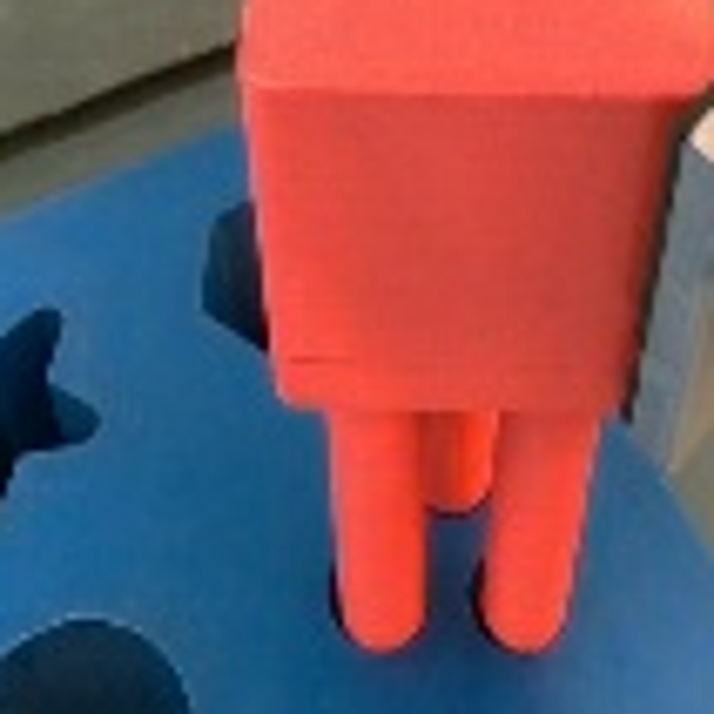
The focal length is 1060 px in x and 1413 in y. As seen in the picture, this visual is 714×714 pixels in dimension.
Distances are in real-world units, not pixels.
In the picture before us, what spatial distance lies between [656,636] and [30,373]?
0.462ft

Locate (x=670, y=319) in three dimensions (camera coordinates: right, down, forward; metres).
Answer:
(0.037, -0.003, 0.121)

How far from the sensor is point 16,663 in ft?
0.634

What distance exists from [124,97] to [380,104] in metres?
0.249

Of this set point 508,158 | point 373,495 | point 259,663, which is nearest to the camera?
point 508,158

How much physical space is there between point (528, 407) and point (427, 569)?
0.063 meters

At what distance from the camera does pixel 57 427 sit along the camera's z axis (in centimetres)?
24.8

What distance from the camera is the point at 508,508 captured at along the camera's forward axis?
0.168 metres

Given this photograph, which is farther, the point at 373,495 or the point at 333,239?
the point at 373,495

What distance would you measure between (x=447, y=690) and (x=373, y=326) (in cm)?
7.0

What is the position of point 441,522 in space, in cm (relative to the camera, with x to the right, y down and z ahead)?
(1.7, 2.4, 20.4)

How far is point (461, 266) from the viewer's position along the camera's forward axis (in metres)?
0.128

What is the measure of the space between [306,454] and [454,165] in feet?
0.326

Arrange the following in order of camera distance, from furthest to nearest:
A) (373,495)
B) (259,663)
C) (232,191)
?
1. (232,191)
2. (259,663)
3. (373,495)

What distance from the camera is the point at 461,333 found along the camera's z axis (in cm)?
13.4

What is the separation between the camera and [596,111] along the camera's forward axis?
11.5 cm

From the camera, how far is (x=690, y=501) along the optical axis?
0.264m

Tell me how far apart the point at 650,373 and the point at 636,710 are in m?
0.071

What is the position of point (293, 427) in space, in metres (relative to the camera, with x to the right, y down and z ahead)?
(-0.012, 0.011, 0.216)

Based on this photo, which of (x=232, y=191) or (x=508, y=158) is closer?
(x=508, y=158)

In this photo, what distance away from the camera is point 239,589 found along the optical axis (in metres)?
0.196

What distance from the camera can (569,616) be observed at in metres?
0.191

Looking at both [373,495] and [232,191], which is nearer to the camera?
[373,495]
